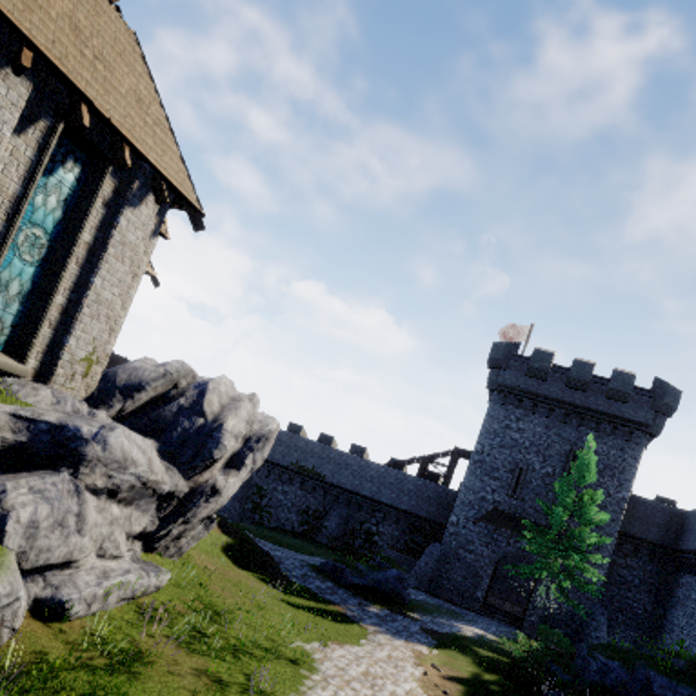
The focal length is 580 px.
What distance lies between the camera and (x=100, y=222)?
14.0 meters

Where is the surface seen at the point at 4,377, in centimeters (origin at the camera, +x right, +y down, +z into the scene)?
(-708, 74, 1255)

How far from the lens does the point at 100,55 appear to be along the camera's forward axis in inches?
539

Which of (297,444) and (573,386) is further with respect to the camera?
(297,444)

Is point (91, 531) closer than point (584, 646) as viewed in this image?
Yes

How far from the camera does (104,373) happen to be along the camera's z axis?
1525 centimetres

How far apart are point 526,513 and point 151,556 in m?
26.2

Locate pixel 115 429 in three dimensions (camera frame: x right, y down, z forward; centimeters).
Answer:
(-465, 176, 1191)

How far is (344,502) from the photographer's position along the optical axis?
42.3 m

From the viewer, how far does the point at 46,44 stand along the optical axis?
11.8 meters

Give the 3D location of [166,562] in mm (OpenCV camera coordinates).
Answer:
(-5111, 6170, 16049)

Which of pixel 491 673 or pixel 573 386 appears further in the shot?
pixel 573 386

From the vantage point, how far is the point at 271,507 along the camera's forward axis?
144 feet

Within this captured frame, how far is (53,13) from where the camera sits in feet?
40.6

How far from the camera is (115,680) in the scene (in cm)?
922

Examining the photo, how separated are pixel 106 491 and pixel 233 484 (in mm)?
5349

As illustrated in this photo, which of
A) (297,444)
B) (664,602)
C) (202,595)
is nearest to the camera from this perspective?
(202,595)

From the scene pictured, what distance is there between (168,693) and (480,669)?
45.8 feet

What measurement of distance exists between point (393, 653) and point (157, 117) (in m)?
16.7

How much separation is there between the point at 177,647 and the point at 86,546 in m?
2.79

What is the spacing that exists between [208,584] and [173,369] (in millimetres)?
6407

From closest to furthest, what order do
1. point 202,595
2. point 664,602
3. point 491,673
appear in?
point 202,595 → point 491,673 → point 664,602

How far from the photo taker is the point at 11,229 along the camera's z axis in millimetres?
12041
